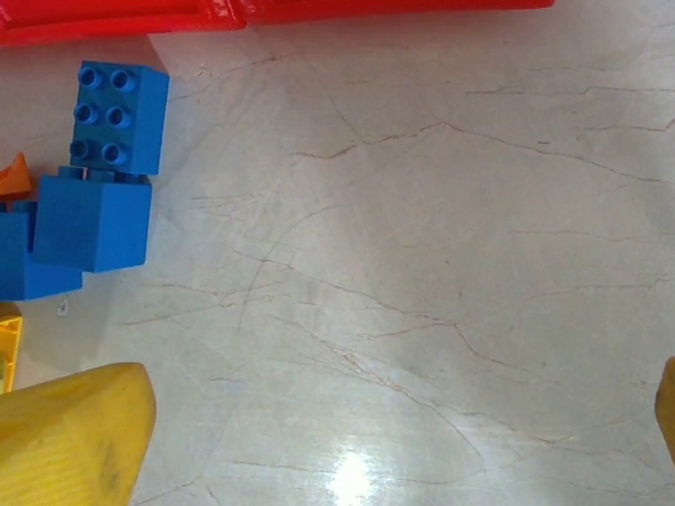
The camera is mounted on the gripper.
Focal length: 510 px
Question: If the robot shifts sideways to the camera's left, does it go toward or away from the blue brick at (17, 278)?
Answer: toward

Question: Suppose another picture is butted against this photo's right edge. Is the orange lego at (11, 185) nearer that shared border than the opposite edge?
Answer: no

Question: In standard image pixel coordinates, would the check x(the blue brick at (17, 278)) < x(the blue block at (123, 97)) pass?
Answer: yes

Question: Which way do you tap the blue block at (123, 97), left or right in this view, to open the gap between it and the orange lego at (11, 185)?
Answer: right

